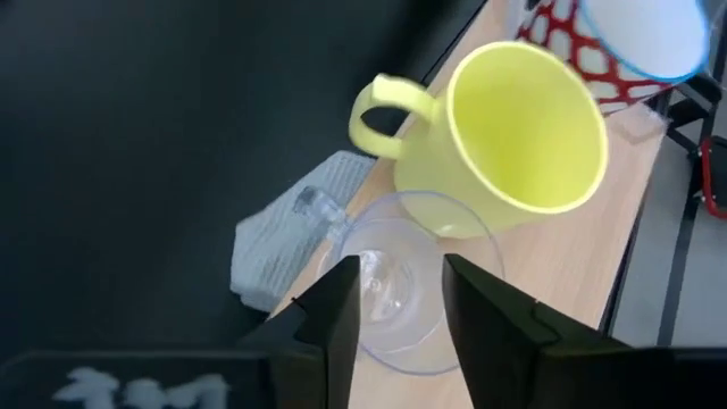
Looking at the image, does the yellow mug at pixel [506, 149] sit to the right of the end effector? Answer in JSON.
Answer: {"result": true}
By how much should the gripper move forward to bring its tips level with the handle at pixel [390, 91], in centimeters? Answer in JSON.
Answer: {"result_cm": 7.7}
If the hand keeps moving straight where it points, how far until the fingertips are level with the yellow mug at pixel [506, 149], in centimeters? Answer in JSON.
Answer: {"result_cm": 12.3}
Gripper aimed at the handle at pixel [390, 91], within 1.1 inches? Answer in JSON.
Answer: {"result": false}
